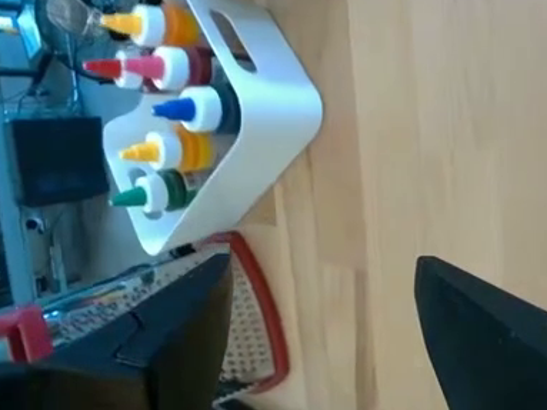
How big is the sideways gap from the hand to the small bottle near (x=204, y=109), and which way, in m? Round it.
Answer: left: 0.06
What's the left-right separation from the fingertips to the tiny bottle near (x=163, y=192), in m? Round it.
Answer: left: 0.10
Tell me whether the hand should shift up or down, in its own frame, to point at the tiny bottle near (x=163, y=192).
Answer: down
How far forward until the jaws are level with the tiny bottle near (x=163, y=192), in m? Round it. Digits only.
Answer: 0.23
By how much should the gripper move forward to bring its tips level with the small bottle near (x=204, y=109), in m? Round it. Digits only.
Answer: 0.18
